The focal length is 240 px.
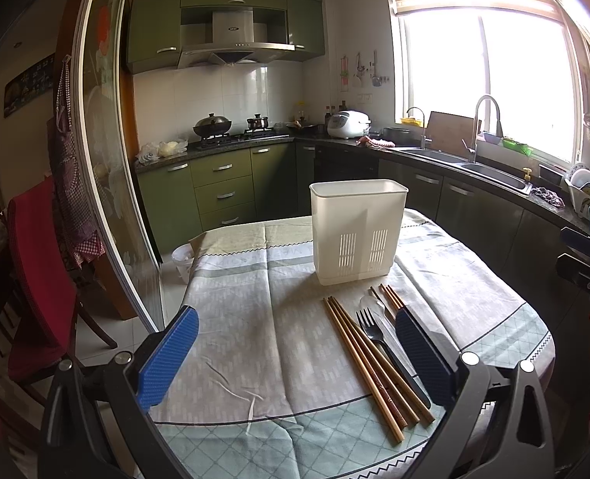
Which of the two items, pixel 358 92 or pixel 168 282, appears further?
pixel 358 92

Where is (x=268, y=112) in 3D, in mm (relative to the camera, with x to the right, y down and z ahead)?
(-264, -1287, 2149)

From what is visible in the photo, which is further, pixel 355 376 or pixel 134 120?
pixel 134 120

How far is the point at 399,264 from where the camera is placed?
0.424 meters

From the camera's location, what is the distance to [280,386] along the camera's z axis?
0.770ft

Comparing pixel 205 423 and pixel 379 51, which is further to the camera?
pixel 379 51

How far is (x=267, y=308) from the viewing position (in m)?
0.348

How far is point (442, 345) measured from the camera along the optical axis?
0.072m

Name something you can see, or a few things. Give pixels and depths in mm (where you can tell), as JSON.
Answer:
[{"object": "red-covered chair", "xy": [35, 259]}, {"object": "wok", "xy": [212, 124], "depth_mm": 1586}, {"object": "clear spoon", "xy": [371, 305]}, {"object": "white rice cooker", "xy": [348, 124], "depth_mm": 1525}, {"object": "steel hood", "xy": [236, 40]}, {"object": "glass sliding door", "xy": [104, 143]}]

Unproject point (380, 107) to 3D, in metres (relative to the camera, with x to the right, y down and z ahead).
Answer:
(0.687, -1.067, 1.616)

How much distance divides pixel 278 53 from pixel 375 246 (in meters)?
2.077

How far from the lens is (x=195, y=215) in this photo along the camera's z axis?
170.3cm

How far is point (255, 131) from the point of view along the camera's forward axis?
192.3cm

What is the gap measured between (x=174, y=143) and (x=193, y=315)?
1906 mm

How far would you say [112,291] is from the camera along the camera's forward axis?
1.068 m

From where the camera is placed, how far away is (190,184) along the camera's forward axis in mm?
1577

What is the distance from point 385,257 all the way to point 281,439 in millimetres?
310

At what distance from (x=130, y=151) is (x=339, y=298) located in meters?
1.818
